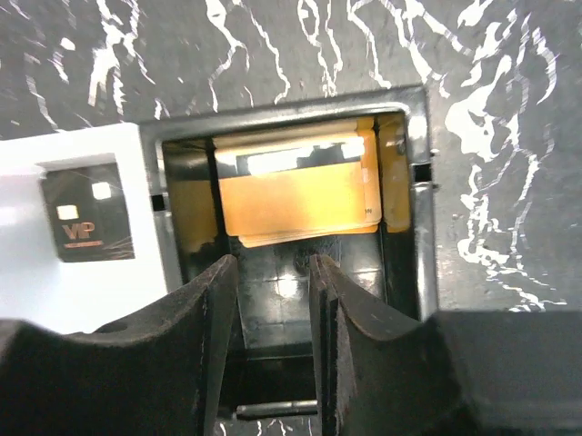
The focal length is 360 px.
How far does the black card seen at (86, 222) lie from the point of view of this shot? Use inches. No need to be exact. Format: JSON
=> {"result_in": 9}
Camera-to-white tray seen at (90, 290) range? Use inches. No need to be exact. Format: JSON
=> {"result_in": 10}
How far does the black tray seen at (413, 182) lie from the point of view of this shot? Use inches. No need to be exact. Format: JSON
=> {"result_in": 6}
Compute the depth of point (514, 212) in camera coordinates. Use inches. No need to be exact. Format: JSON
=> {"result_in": 9}
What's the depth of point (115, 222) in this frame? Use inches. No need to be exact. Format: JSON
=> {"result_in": 9}
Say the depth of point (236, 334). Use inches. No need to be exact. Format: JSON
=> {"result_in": 9}
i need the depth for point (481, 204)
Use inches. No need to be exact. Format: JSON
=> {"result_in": 9}
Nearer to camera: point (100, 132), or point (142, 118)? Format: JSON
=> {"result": "point (100, 132)"}
